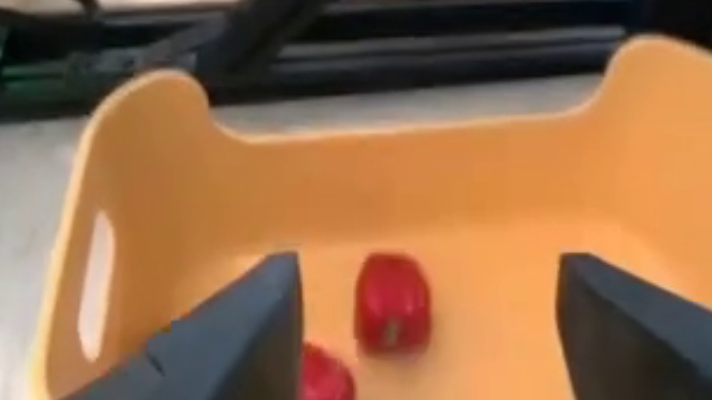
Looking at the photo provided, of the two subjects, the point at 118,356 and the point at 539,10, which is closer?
the point at 118,356

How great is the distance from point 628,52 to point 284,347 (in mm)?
200

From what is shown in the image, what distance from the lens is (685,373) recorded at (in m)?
0.073

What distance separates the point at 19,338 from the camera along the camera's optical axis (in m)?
0.259

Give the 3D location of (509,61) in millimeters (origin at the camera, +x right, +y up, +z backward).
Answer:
(74, 67, -362)

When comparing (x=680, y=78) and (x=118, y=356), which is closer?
(x=118, y=356)

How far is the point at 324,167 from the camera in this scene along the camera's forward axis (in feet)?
0.862

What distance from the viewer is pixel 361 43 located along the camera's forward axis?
37.7cm

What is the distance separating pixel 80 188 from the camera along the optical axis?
0.659 ft

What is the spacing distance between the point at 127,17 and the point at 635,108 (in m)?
0.249

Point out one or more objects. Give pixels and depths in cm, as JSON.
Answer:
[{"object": "yellow basket", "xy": [500, 246], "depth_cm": 27.9}]

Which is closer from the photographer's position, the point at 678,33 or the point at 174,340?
the point at 174,340

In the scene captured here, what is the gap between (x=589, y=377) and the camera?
0.317ft

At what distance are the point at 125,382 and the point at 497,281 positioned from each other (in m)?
0.212

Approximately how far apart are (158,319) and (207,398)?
0.644 ft

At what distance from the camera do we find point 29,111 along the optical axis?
0.344 m

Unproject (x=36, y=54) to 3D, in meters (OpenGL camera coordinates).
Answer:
(-0.154, 0.070, -0.365)

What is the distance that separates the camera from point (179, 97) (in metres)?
0.243
